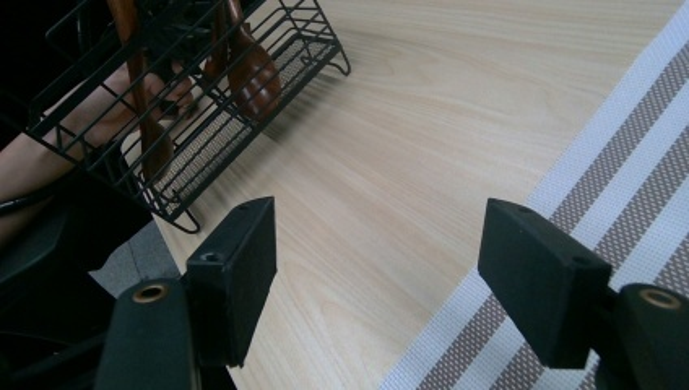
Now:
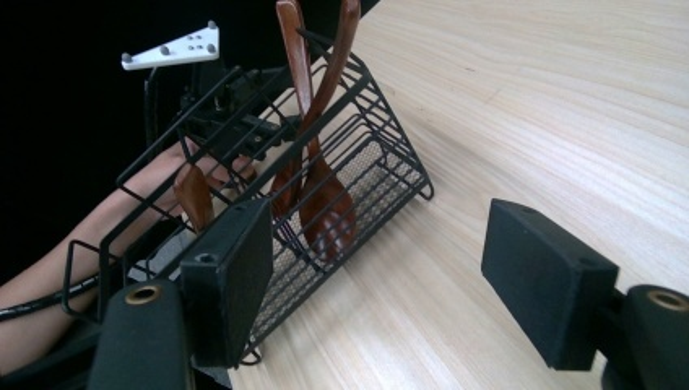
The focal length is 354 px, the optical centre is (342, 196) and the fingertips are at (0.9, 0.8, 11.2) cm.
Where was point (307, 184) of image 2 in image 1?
[233, 53]
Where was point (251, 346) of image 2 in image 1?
[182, 208]
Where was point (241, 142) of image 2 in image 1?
[175, 44]
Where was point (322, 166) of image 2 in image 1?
[243, 36]
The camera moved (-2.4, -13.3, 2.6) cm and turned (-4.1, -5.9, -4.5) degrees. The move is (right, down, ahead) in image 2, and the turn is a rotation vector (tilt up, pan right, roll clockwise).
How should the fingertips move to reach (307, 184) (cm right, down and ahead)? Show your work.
Match in image 1: (233, 53)
Lens distortion: small
With the camera's turn undone = (233, 53) rotated by (4.1, 5.9, 4.5) degrees = (281, 20)
Disparity in y = 20 - 184 = -164 px
Pixels from centre = 20 - 196 = -176 px
Depth = (focal length * move down - pixels from centre * move ahead) / disparity = (354 * (-13.3) - (-176) * 2.6) / (-164) = (-4708.2 - (-457.6)) / (-164) = -4250.6 / (-164) = 25.9 cm
Right of the camera = (x - centre x) * depth / focal length = (307 - 342) * 25.9 / 354 = -2.6 cm
Down from the camera = (y - centre y) * depth / focal length = (184 - 196) * 25.9 / 354 = -0.9 cm
From the fingertips = (right, down, depth) - fingertips = (-2.6, -0.9, 25.9) - (0.9, 0.8, 11.2) = (-3.5, -1.7, 14.7) cm
Is that point where the fingertips would close? no
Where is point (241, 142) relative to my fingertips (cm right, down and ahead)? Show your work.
Match in image 1: (175, 44)
Lens distortion: small
With the camera's turn undone = (175, 44) rotated by (4.1, 5.9, 4.5) degrees = (226, 9)
Disparity in y = 9 - 142 = -133 px
Pixels from centre = 9 - 196 = -187 px
Depth = (focal length * move down - pixels from centre * move ahead) / disparity = (354 * (-13.3) - (-187) * 2.6) / (-133) = (-4708.2 - (-486.2)) / (-133) = -4222 / (-133) = 31.7 cm
Right of the camera = (x - centre x) * depth / focal length = (241 - 342) * 31.7 / 354 = -9.0 cm
Down from the camera = (y - centre y) * depth / focal length = (142 - 196) * 31.7 / 354 = -4.8 cm
From the fingertips = (right, down, depth) - fingertips = (-9.0, -4.8, 31.7) - (0.9, 0.8, 11.2) = (-9.9, -5.6, 20.5) cm
Is that point where the fingertips would close? no
